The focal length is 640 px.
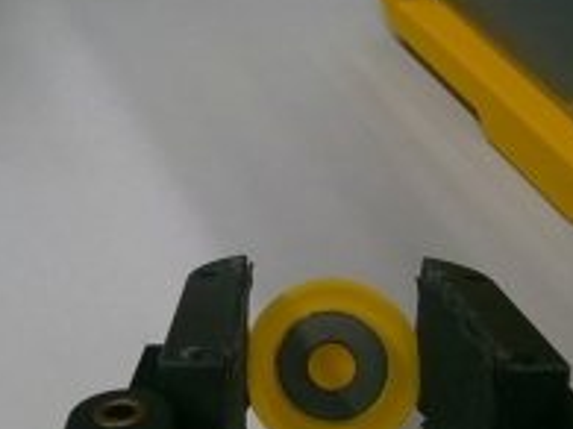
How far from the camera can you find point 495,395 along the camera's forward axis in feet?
0.222

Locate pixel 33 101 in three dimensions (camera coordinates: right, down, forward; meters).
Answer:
(-0.111, -0.049, 0.280)

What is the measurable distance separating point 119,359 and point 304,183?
0.315 feet

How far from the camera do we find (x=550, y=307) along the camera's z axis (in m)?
0.216

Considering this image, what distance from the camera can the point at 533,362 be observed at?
6.8cm

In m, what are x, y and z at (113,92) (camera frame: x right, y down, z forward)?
(-0.076, -0.053, 0.282)

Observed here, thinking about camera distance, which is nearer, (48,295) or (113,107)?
(48,295)

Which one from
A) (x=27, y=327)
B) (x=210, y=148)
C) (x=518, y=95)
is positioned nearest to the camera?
(x=27, y=327)

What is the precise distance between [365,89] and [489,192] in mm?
70

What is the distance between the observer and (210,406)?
6.8cm

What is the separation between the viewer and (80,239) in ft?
0.778

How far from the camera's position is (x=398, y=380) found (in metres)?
0.086

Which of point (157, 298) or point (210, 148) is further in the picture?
point (210, 148)

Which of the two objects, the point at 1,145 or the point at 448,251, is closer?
the point at 448,251

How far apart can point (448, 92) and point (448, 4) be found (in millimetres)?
35

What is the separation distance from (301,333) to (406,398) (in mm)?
17

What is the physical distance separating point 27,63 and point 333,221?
164 millimetres

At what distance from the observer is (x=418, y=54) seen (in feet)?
0.950

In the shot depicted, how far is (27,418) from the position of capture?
0.649 ft

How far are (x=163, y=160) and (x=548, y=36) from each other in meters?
0.149

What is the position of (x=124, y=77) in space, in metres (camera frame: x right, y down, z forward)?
(-0.072, -0.060, 0.287)

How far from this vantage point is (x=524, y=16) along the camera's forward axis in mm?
236

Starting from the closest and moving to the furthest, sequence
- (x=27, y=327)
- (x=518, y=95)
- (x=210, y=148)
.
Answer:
(x=27, y=327)
(x=518, y=95)
(x=210, y=148)
